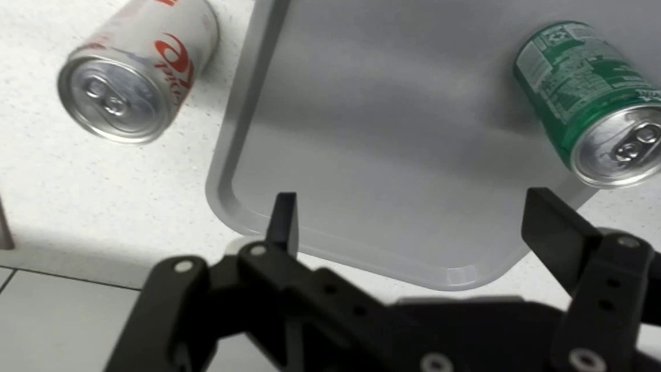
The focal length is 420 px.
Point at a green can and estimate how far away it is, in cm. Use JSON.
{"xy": [593, 89], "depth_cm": 21.4}
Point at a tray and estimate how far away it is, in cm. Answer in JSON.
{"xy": [386, 106], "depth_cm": 32.3}
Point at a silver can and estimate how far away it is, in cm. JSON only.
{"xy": [143, 61], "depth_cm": 20.4}
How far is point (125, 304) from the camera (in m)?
0.487
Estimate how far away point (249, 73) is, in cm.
29.5
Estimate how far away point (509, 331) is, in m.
0.084
